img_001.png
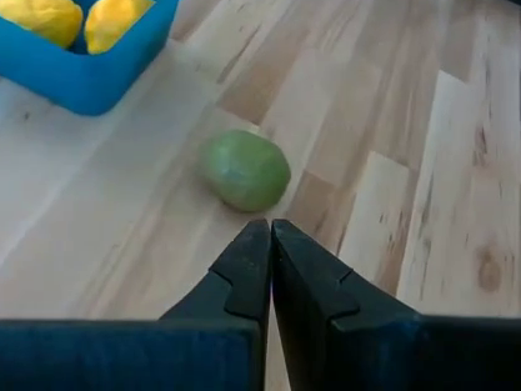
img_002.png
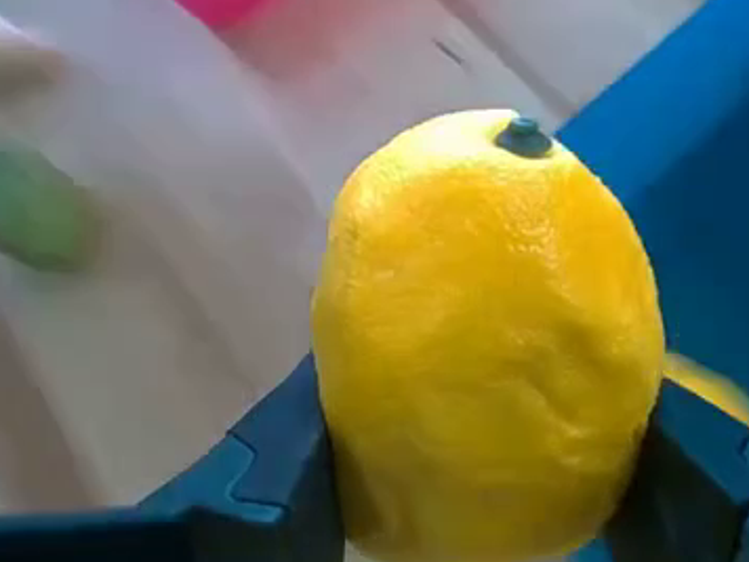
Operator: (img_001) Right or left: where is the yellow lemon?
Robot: left
